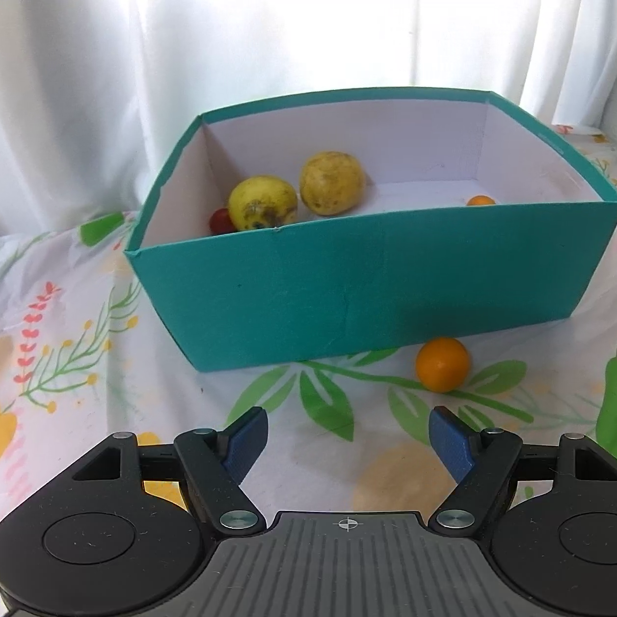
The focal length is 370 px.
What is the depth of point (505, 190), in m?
0.321
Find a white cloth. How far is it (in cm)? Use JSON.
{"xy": [74, 98], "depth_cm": 23.0}
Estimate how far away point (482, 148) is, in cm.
33.9
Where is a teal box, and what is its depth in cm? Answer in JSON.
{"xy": [415, 266], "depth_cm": 18.0}
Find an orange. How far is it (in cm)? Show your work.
Pixel: (442, 360)
Endpoints: (417, 376), (468, 353)
Apparent size = sqrt((468 - 417)**2 + (376 - 353)**2) = 56 px
True size ~ 3.3 cm
Depth = focal length * true size / apparent size = 370 * 3.3 / 56 = 21.8 cm
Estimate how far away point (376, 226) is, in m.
0.157
